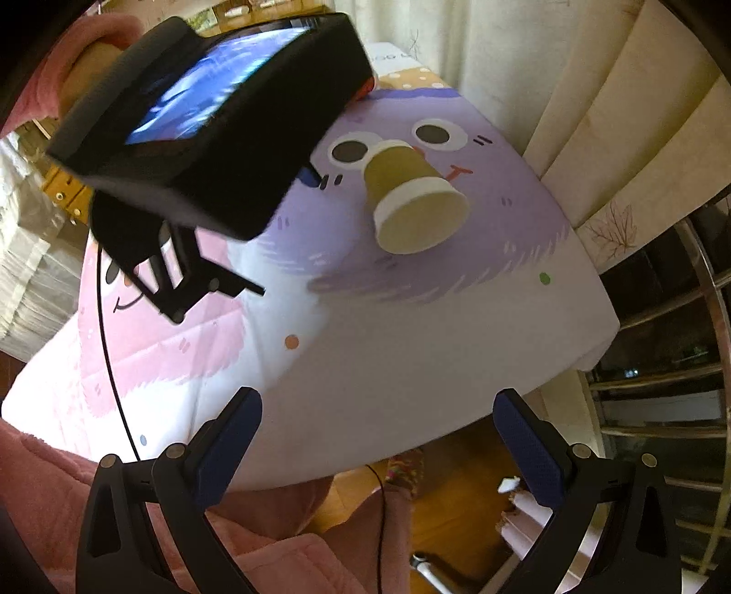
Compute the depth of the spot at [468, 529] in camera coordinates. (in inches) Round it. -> Around 29 inches.
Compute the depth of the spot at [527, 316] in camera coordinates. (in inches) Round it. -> Around 9 inches.
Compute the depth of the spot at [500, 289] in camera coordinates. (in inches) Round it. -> Around 9 inches.
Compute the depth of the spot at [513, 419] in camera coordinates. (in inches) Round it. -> Around 4 inches.
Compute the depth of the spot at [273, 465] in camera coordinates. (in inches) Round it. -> Around 8 inches.
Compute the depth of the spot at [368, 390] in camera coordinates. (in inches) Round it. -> Around 8 inches.
